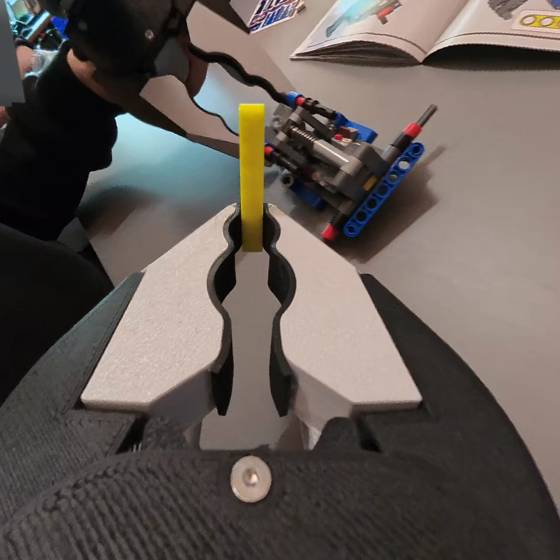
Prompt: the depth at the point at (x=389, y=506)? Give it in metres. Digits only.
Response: 0.053

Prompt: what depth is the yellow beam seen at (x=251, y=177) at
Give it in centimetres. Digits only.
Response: 11.4

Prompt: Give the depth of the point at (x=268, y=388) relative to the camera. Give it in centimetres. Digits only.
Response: 19.0

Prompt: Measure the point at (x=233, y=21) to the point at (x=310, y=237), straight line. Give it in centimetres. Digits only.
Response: 19.0

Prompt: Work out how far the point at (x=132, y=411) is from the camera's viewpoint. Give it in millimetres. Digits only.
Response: 64

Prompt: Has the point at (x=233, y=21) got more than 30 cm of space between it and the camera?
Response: no

